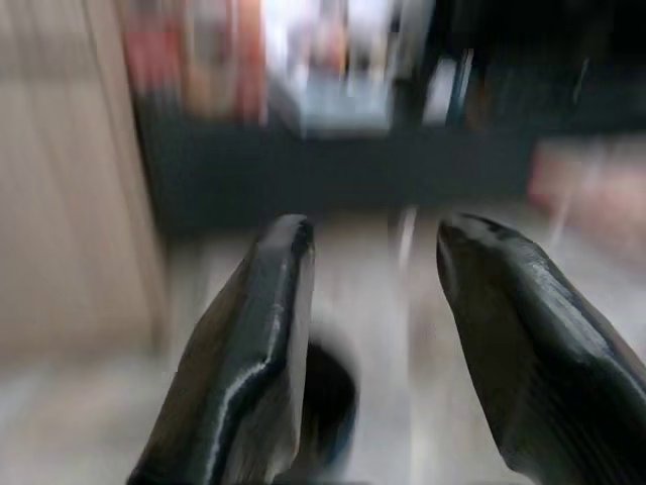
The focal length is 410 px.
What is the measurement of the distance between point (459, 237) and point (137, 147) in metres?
0.91

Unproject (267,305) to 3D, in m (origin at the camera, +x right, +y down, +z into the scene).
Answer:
(-0.008, 0.011, 0.062)

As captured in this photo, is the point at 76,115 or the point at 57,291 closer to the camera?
the point at 76,115

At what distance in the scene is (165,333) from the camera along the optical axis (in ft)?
3.21

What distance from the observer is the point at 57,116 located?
0.67 metres

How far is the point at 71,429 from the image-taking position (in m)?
0.88

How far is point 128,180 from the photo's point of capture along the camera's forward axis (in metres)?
0.77

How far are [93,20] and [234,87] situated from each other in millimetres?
393

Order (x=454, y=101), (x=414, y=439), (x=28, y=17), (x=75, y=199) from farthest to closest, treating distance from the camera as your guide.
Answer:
(x=454, y=101) → (x=414, y=439) → (x=75, y=199) → (x=28, y=17)

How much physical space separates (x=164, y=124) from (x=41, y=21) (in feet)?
0.98

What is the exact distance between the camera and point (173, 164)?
923mm

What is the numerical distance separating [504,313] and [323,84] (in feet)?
3.18

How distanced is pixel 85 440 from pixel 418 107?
42.94 inches

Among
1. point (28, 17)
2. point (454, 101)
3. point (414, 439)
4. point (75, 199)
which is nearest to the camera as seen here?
point (28, 17)

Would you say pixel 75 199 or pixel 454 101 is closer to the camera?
pixel 75 199

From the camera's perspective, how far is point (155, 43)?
34.17 inches

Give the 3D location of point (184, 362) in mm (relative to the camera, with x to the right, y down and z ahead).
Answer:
(-21, 19, 61)

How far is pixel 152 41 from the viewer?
0.86 meters

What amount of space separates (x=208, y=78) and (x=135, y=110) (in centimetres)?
18.3

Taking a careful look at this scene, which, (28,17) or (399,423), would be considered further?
(399,423)

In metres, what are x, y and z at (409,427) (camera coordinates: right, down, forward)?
(0.203, 0.457, 0.953)

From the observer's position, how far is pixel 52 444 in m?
0.85

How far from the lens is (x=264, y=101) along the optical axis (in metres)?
1.06
